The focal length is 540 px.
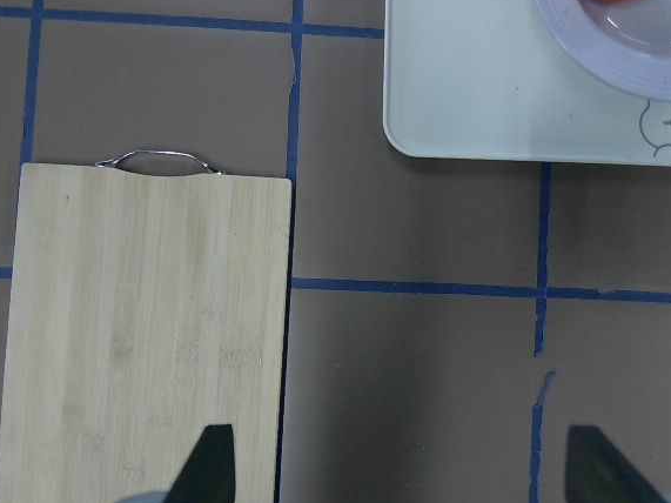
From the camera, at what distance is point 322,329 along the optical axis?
504mm

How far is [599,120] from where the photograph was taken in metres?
0.52

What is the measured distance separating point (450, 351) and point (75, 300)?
343 millimetres

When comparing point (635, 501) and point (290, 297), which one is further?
point (290, 297)

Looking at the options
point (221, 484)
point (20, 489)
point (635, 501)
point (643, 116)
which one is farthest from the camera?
point (643, 116)

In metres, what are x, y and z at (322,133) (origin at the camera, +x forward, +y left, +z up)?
(0.513, 0.012, 0.111)

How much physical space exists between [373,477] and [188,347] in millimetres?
206

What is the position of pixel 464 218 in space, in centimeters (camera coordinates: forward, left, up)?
(51.2, -12.2, 3.2)

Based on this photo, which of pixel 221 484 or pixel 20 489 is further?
pixel 20 489

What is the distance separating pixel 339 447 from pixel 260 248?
19.6cm

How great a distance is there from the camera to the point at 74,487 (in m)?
0.48

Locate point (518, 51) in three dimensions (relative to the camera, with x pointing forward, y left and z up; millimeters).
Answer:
(521, -175, 192)

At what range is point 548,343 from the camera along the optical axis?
1.662 feet

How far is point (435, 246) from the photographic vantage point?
20.09 inches

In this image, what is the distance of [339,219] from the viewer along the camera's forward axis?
20.05 inches

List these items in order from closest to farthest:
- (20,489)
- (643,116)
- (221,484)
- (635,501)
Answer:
(635,501)
(221,484)
(20,489)
(643,116)

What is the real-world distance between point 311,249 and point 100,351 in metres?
0.21

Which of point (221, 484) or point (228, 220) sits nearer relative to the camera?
point (221, 484)

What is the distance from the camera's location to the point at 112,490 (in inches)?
18.94

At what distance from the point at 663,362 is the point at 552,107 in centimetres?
26.4

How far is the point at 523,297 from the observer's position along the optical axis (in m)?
0.51

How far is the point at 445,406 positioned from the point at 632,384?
0.585ft

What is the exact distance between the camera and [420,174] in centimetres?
51.3
